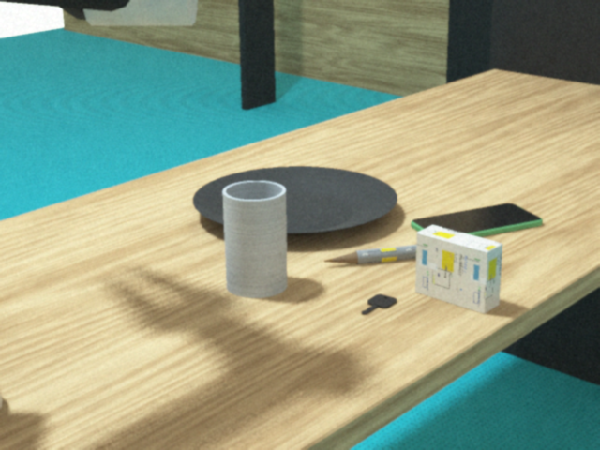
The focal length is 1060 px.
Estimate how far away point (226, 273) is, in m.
1.13
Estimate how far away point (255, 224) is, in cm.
108.7
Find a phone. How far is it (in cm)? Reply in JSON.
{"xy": [482, 220], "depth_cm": 130.3}
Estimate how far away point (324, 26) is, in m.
4.76
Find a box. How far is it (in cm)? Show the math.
Position in the image: (458, 268)
Edges: (416, 258), (500, 280)
Apparent span = √((500 - 416)² + (280 - 258)²) = 87 px
True span ≈ 9.0 cm
Distance = focal length · true span / apparent span = 1060 · 9.0 / 87 = 109.7 cm
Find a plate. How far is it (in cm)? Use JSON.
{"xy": [309, 197], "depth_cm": 140.6}
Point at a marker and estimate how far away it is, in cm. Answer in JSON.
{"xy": [377, 255], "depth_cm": 119.4}
